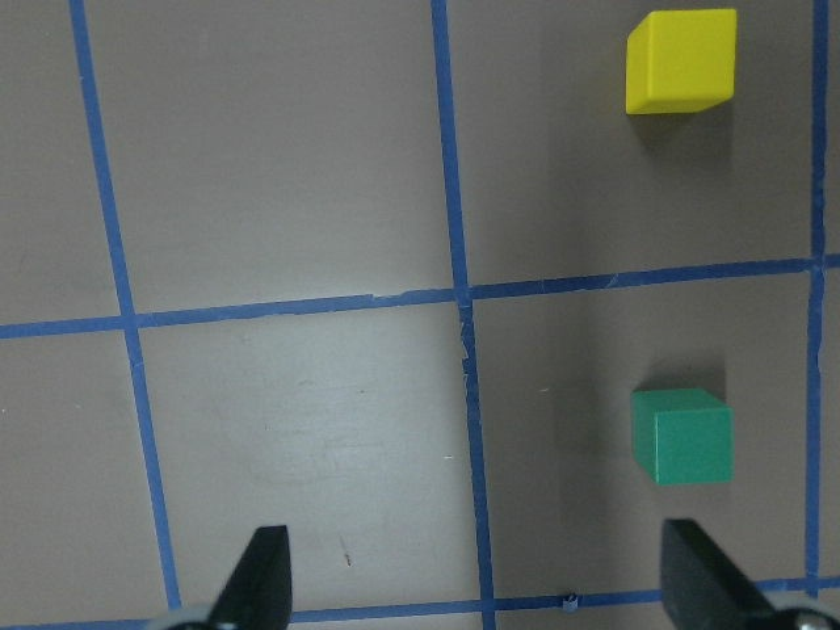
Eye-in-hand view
From the current fingertip position, the yellow cube located at x=680, y=51 is reached by moving 13.4 centimetres right, 18.8 centimetres up and 21.4 centimetres forward.
